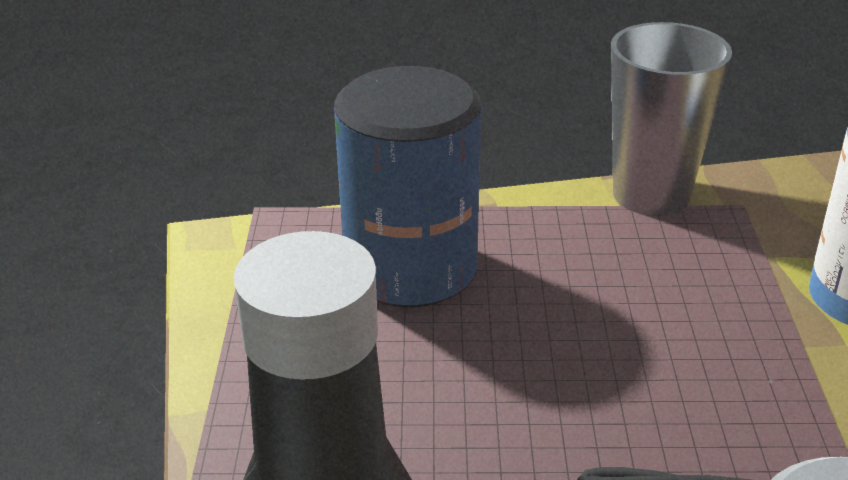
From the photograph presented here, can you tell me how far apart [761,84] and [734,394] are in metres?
1.934

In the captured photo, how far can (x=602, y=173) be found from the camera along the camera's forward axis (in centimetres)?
205.5

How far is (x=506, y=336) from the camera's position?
22.39 inches

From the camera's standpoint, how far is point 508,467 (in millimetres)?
495

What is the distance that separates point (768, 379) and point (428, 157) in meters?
0.200

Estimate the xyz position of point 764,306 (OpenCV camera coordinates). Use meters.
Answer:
(0.182, 0.036, 0.587)

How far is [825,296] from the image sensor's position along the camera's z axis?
580 millimetres

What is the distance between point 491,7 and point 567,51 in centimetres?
29.2

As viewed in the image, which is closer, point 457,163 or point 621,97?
point 457,163

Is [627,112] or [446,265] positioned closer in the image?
[446,265]

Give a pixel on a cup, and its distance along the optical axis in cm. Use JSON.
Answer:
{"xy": [662, 111], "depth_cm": 60.8}

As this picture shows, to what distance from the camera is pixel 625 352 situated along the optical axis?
0.558m

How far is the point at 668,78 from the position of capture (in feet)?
1.947

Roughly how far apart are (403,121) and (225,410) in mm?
163

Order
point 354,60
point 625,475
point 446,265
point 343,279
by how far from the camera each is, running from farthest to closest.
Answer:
point 354,60
point 446,265
point 625,475
point 343,279

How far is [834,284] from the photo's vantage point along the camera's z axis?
571 mm

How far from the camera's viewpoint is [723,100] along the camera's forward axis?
2.281 meters

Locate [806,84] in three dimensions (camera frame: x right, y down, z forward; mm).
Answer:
(813, -331, 2335)
